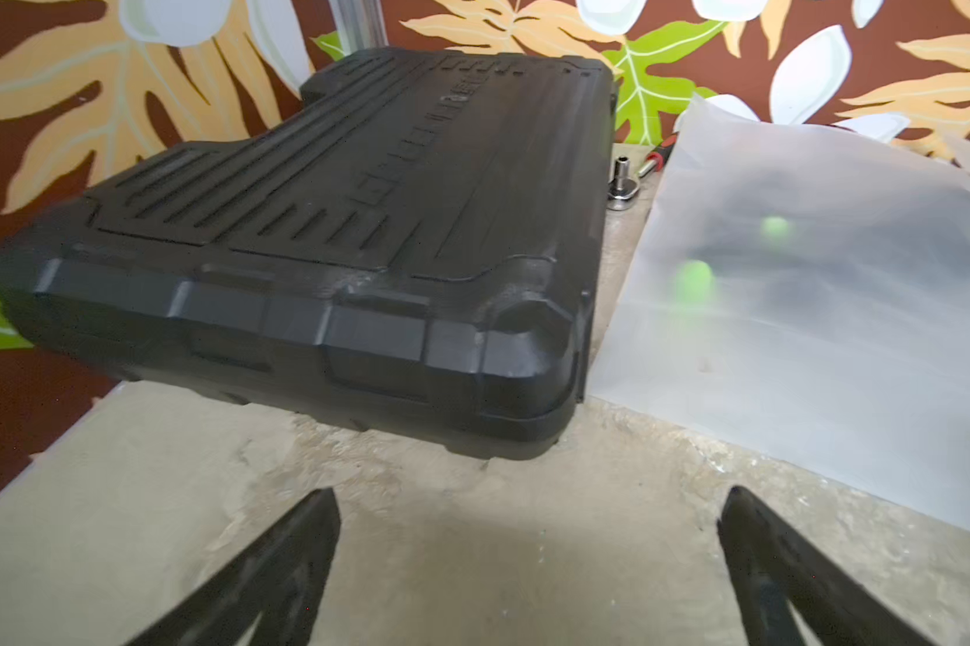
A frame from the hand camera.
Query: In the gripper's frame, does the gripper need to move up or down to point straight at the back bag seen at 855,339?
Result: down
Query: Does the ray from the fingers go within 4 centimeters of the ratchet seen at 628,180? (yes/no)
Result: no
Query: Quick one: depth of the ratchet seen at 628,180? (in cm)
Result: 34.1 centimeters
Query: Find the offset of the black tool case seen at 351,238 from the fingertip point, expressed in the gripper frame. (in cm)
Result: left by 8.1 centimeters, up by 2.9 centimeters and forward by 10.3 centimeters
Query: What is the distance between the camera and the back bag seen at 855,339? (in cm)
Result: 21.8 centimeters
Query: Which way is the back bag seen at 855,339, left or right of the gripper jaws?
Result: right
